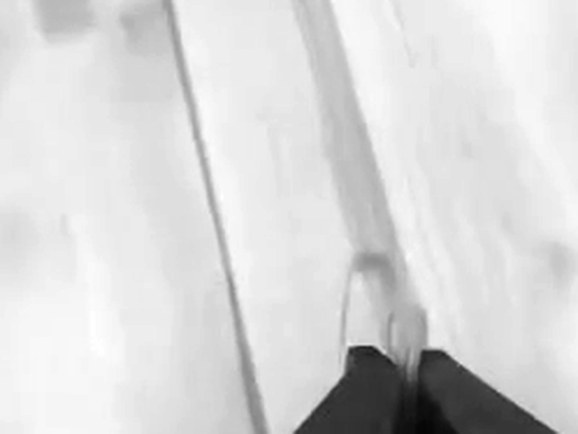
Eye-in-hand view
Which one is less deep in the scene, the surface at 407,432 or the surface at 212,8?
surface at 407,432
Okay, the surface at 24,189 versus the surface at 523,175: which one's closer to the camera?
surface at 523,175
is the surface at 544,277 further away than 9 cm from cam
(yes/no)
Yes
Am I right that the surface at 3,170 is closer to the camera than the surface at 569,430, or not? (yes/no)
No
